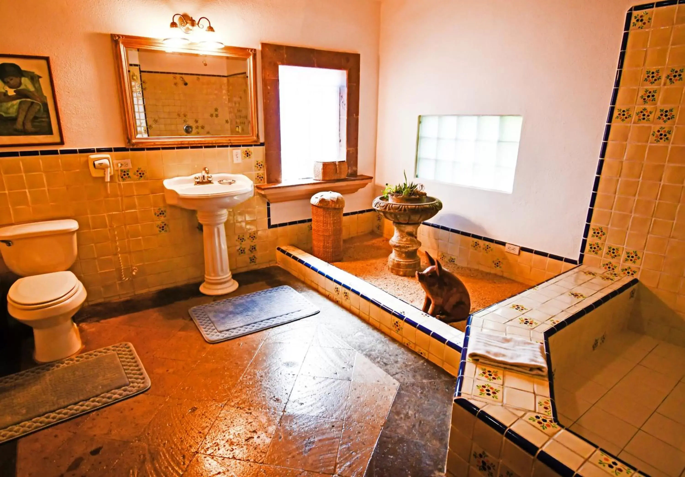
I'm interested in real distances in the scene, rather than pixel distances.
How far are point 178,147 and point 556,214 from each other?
10.3 ft

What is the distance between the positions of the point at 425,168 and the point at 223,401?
3046mm

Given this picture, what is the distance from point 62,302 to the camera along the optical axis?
7.67 ft

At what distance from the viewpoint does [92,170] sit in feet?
9.69

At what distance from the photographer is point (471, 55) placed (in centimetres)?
345

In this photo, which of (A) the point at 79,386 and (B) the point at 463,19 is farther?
(B) the point at 463,19

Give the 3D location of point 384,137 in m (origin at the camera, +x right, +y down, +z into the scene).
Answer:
(0.49, -1.17, 4.52)

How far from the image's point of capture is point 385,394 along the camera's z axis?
218 centimetres

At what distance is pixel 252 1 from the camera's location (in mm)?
3383

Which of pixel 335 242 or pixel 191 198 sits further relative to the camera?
pixel 335 242

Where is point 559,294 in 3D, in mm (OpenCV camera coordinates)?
(1394, 361, 2514)

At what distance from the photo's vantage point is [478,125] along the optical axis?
3627 mm

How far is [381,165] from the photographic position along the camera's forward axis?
15.1ft

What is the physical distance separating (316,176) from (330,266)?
3.67ft

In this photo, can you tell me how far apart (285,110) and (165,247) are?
6.04 feet

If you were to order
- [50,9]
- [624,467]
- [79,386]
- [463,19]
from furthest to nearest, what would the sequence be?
[463,19], [50,9], [79,386], [624,467]

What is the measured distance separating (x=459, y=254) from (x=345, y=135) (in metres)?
1.79

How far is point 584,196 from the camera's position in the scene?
290 cm

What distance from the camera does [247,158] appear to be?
369cm

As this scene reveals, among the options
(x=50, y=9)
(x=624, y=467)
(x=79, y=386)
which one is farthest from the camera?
(x=50, y=9)

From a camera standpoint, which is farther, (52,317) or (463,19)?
(463,19)

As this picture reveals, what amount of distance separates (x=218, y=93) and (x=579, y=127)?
114 inches

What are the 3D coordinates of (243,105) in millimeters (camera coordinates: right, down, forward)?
(-899, -1208, 3562)
